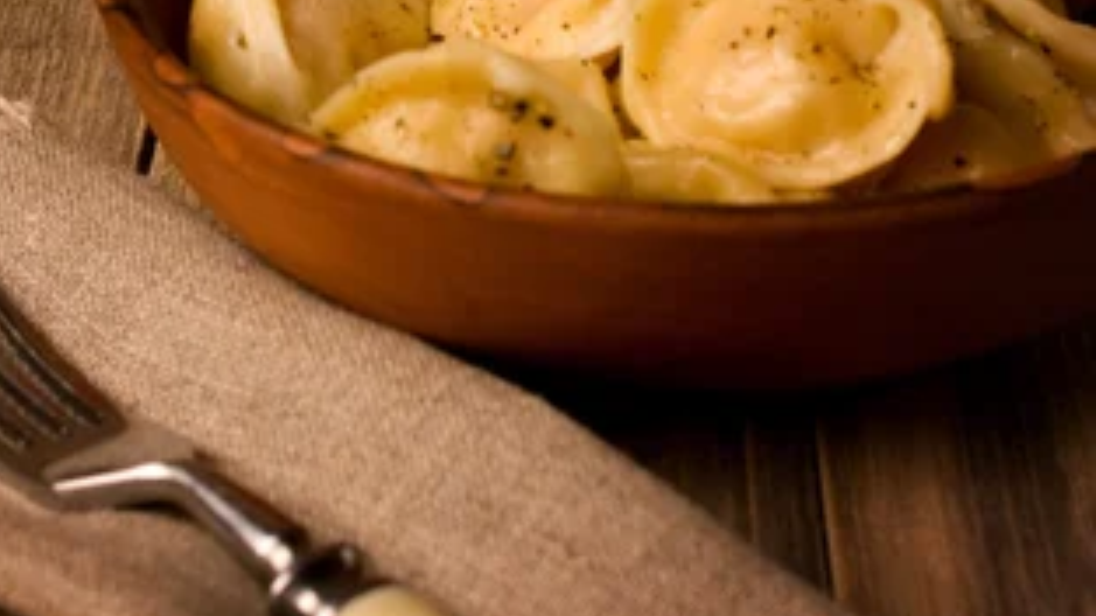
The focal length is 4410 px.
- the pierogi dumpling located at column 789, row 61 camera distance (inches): 28.8
